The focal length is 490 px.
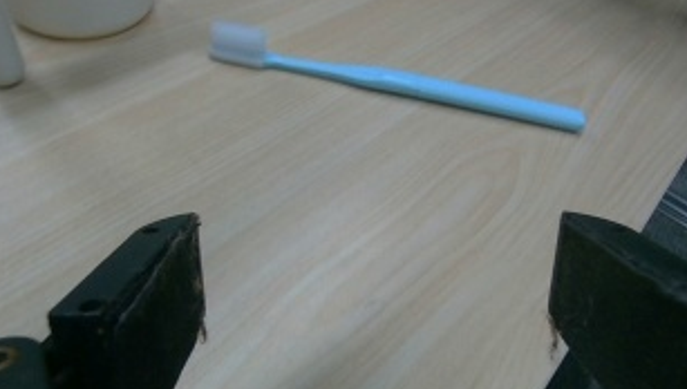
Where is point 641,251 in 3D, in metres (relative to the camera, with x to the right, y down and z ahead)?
(0.049, 0.009, 0.079)

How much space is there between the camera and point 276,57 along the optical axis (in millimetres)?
237

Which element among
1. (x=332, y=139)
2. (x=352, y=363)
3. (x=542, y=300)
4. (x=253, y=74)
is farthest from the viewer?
(x=253, y=74)

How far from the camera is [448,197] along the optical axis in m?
0.20

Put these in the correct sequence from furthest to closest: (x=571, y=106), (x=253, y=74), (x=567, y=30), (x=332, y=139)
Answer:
(x=567, y=30), (x=571, y=106), (x=253, y=74), (x=332, y=139)

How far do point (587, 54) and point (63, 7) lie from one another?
0.922 feet

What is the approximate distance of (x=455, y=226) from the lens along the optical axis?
0.19m

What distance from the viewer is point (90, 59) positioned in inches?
8.62

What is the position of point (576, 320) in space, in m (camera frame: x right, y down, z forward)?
(0.043, 0.023, 0.088)

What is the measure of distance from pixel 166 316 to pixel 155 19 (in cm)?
21.1

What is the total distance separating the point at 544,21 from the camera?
1.028 feet

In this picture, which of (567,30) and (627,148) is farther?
(567,30)

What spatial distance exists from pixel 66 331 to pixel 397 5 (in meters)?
0.28

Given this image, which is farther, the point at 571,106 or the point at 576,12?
the point at 576,12

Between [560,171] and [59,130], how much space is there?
21.2 centimetres

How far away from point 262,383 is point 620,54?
0.946 feet

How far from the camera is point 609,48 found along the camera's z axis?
0.30 metres

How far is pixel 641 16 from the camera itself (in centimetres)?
34.0

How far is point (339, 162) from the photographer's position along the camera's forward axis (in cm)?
20.2

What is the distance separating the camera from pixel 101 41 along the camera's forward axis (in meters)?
0.23

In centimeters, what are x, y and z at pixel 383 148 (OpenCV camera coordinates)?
(1.7, -2.0, 21.1)

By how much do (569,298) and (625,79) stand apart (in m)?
0.24

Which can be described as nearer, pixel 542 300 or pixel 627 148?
pixel 542 300
